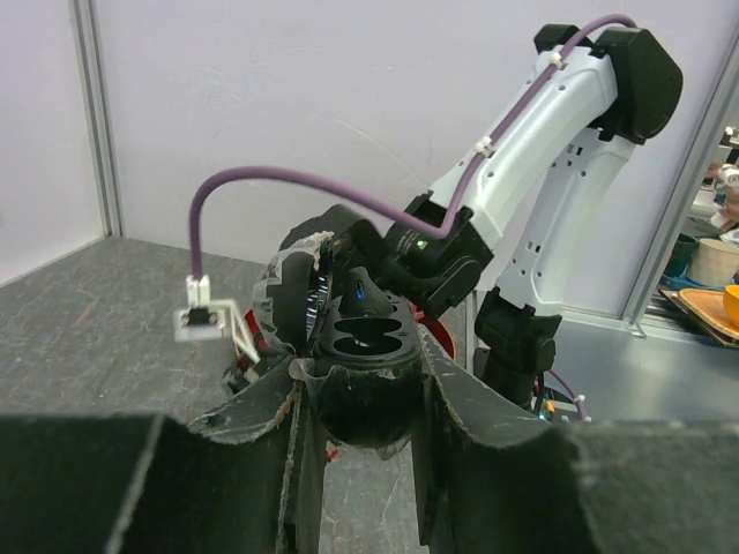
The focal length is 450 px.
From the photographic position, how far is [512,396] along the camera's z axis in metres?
0.537

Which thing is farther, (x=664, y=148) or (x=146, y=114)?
(x=146, y=114)

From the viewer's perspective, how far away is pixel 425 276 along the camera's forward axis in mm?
346

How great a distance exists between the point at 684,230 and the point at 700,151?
15.58 inches

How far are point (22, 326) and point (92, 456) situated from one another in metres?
0.728

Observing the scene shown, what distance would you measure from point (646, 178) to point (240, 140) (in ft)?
2.266

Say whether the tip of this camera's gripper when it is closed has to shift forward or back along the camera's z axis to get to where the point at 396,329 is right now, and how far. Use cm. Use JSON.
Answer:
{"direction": "back", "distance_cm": 3.0}

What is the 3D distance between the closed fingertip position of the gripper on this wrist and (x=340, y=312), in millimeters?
29

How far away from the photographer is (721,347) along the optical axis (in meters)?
0.776

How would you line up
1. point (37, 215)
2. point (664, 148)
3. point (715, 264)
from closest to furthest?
1. point (664, 148)
2. point (37, 215)
3. point (715, 264)

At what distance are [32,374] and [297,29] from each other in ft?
2.012

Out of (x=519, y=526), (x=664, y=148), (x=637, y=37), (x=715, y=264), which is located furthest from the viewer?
(x=715, y=264)

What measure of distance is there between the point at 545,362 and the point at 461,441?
1.592ft

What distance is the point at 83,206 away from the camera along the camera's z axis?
2.784 ft

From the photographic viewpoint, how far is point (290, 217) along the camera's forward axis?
85.1 centimetres

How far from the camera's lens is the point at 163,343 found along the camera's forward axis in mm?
603

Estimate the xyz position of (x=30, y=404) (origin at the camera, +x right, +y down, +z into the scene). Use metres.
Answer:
(-0.372, 0.136, 0.481)

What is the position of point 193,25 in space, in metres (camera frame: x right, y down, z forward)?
(-0.304, -0.420, 0.745)

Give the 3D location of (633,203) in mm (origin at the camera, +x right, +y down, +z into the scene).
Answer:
(426, -124, 745)

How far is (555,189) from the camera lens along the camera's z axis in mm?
451

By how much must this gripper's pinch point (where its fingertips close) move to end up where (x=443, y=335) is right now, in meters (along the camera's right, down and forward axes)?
(0.101, 0.065, 0.517)

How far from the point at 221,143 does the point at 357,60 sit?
28.9 centimetres

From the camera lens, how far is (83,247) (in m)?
0.825

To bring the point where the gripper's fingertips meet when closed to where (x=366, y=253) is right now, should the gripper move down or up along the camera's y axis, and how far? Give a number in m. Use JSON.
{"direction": "up", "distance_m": 0.036}

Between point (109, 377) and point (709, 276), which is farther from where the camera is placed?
point (709, 276)

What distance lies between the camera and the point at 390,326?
120mm

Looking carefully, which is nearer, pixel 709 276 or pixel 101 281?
pixel 101 281
